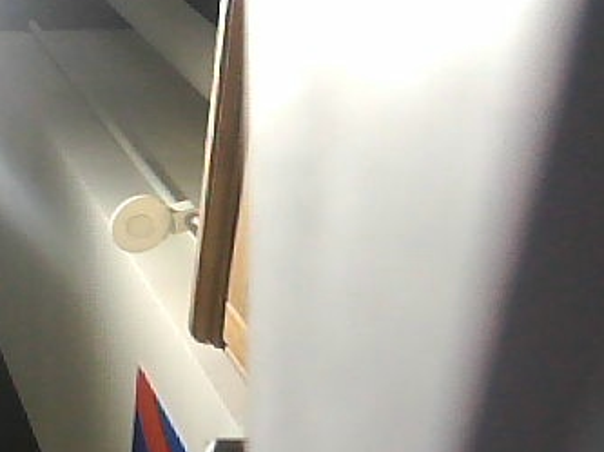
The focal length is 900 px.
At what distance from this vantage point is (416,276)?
0.05m

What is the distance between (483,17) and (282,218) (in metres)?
0.02

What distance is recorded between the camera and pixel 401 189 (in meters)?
0.05

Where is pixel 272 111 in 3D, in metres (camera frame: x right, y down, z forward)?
(-0.002, -0.007, 0.058)

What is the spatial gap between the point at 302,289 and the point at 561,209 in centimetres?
1.8

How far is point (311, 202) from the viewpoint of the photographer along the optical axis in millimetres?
53

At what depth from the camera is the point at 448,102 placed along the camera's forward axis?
43 millimetres

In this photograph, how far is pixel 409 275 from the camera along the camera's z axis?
47 mm

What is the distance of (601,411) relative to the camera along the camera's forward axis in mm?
45

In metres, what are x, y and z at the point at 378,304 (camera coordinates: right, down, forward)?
(0.004, 0.004, 0.049)

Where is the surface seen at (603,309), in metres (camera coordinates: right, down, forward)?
(0.014, 0.004, 0.044)

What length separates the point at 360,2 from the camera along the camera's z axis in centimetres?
4.8

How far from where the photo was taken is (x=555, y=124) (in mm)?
41

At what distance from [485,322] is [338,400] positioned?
0.01 metres

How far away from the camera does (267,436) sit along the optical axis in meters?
0.06
